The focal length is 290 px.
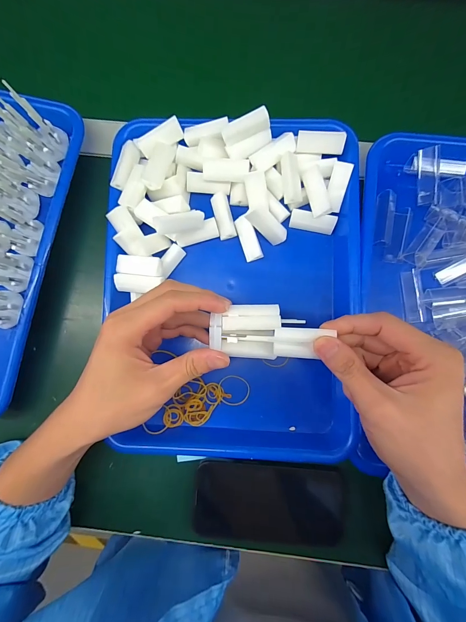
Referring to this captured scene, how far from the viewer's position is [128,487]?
307 millimetres

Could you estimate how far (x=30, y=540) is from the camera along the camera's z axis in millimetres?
240

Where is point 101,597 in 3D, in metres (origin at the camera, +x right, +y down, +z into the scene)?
(-0.102, 0.221, 0.223)

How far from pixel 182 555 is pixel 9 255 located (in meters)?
0.35

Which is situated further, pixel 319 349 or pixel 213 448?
pixel 213 448

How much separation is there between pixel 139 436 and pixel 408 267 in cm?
31.9

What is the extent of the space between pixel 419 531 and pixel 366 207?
27.1cm

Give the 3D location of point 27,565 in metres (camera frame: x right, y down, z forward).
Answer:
(-0.182, 0.225, 0.256)

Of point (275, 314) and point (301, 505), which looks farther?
point (301, 505)

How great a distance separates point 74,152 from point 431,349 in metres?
0.36

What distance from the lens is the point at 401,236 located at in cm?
29.2

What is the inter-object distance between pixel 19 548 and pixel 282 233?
0.36 m

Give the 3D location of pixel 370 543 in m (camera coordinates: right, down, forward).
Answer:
(0.141, 0.238, 0.296)

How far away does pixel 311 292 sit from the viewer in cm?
30.1

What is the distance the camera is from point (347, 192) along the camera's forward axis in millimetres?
285

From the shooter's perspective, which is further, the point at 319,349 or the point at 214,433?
the point at 214,433

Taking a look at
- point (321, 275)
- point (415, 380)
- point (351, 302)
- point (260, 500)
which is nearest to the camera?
point (415, 380)

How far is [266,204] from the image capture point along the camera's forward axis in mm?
289

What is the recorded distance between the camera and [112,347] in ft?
0.67

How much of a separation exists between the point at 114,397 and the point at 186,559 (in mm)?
201

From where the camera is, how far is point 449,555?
0.20 meters

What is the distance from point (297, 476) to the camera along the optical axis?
1.607ft

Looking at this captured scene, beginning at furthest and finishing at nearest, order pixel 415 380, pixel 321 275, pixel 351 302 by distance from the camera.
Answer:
1. pixel 321 275
2. pixel 351 302
3. pixel 415 380
